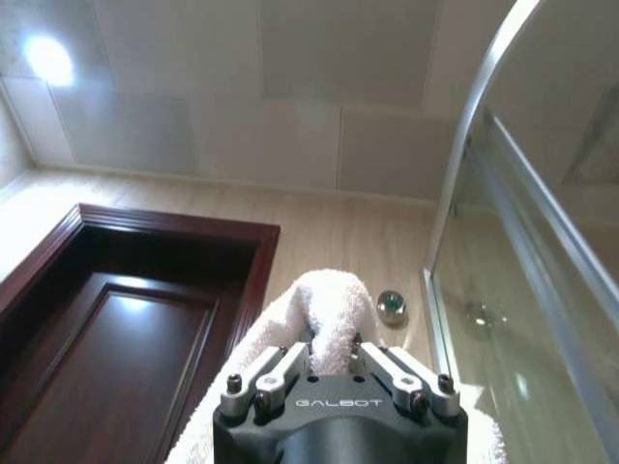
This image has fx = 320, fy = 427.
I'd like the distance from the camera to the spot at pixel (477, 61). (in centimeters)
107.9
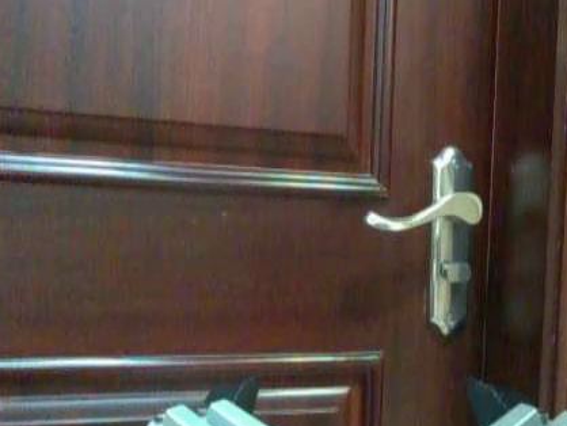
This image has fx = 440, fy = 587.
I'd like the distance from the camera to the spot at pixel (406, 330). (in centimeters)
45.5
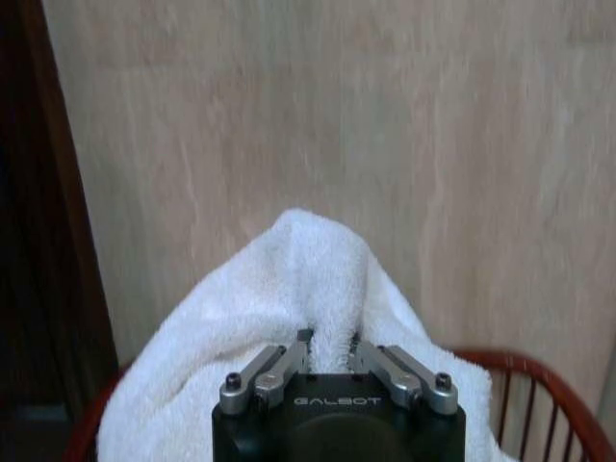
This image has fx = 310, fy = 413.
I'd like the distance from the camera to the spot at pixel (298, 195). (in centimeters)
27.9
